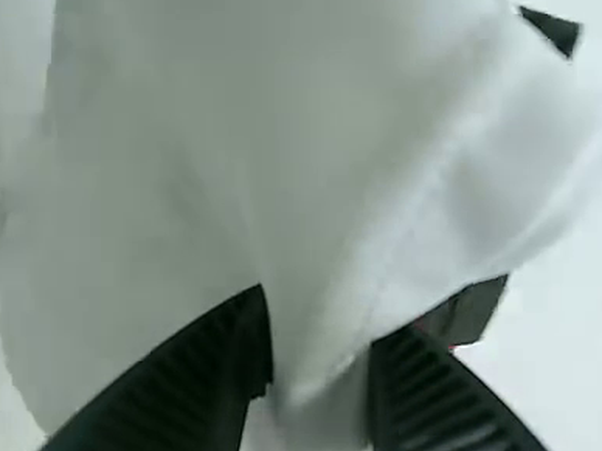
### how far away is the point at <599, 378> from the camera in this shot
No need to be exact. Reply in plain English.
Around 35 centimeters.

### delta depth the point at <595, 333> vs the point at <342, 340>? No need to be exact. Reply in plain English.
Around 23 centimeters deeper.

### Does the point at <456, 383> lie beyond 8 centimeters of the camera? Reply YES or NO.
YES

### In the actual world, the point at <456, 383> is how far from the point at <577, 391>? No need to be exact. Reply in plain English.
Close to 28 centimeters.

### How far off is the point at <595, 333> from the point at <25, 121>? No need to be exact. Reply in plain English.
Roughly 28 centimeters.

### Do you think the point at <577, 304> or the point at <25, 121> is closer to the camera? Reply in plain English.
The point at <25, 121>, I think.

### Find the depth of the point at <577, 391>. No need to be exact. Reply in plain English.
Somewhere near 35 centimeters.

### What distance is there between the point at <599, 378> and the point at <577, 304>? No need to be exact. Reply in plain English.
Roughly 4 centimeters in a straight line.

